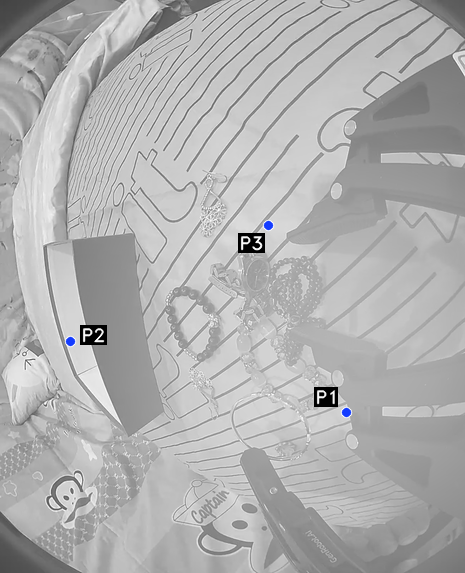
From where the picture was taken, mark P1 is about 128 millimeters away.
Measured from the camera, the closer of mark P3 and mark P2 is mark P3.
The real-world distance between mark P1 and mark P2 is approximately 386 millimeters.
